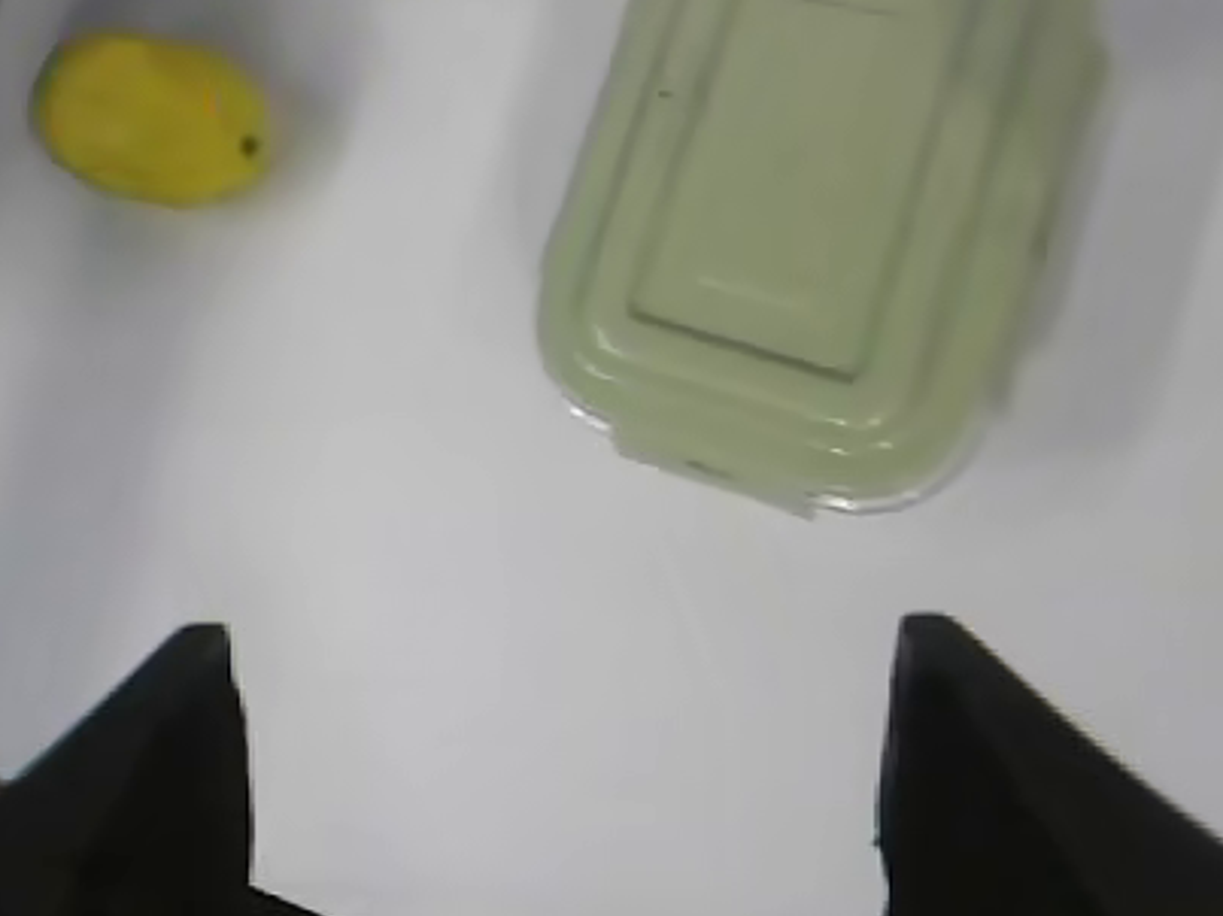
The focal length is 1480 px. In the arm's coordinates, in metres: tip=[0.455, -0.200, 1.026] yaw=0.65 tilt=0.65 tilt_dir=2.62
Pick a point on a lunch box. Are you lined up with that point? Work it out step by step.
Lunch box: at (820, 177)
Spot straight below the gripper: (830, 677)
Error right in the picture ~ 0.006 m
Error up in the picture ~ 0.111 m
Picture right, in the arm's axes = (cos(yaw), sin(yaw)) = (cos(0.65), sin(0.65)) = (0.796, 0.605)
Picture up, in the arm's axes = (-sin(yaw), cos(yaw)) = (-0.605, 0.796)
Move = error right * picture right + error up * picture up = 0.006 * (0.796, 0.605) + 0.111 * (-0.605, 0.796) = (-0.062, 0.092) m
Target = tip + move = (0.455, -0.200) + (-0.062, 0.092) = (0.393, -0.108) m
Length of the move = sqrt((-0.062)**2 + 0.092**2) = 0.111 m
Lined up (within 0.02 m)? 0.111 >= 0.02, so no
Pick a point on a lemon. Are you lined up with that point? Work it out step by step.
Lemon: at (153, 119)
Spot straight below the gripper: (830, 677)
Error right in the picture ~ -0.170 m
Error up in the picture ~ 0.147 m
Picture right, in the arm's axes = (cos(yaw), sin(yaw)) = (cos(0.65), sin(0.65)) = (0.796, 0.605)
Picture up, in the arm's axes = (-sin(yaw), cos(yaw)) = (-0.605, 0.796)
Move = error right * picture right + error up * picture up = -0.170 * (0.796, 0.605) + 0.147 * (-0.605, 0.796) = (-0.224, 0.014) m
Target = tip + move = (0.455, -0.200) + (-0.224, 0.014) = (0.231, -0.186) m
Length of the move = sqrt((-0.224)**2 + 0.014**2) = 0.224 m
Lined up (within 0.02 m)? 0.224 >= 0.02, so no
